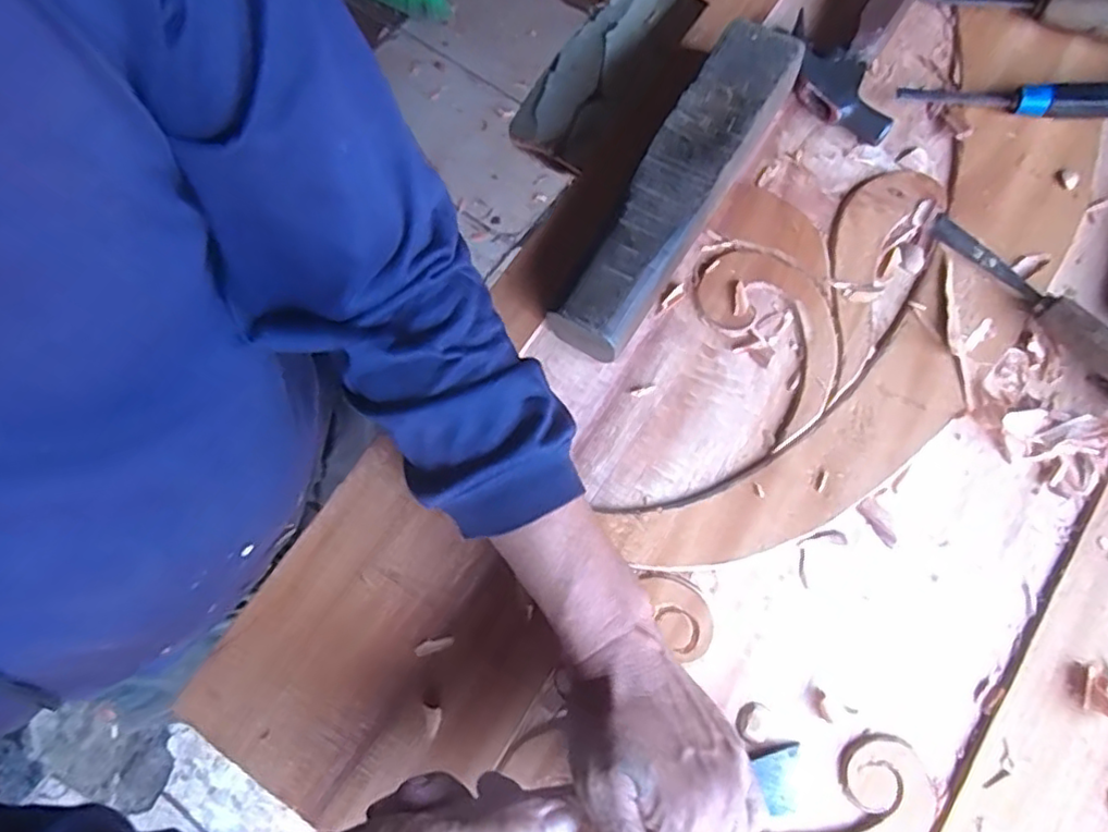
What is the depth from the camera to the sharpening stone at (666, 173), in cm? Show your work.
Edge pixels: (777, 30), (573, 347)
True span across the line of sight ~ 26.0 cm
Span in the image = sqrt((777 - 573)**2 + (347 - 30)**2) = 377 px
Focal length ~ 680 px
Depth = focal length * true span / span in the image = 680 * 26.0 / 377 = 46.9 cm
